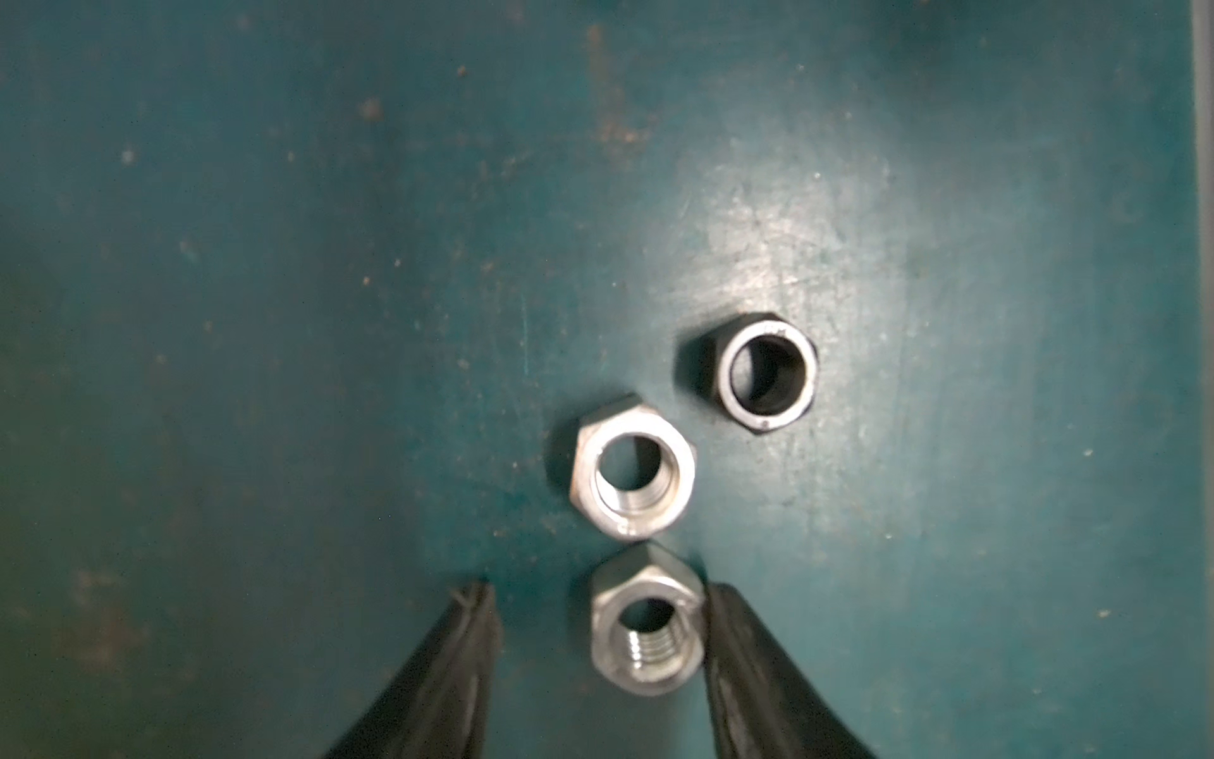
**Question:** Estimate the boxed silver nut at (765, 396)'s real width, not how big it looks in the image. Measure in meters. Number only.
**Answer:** 0.020

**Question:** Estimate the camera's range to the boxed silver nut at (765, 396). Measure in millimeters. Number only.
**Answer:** 90

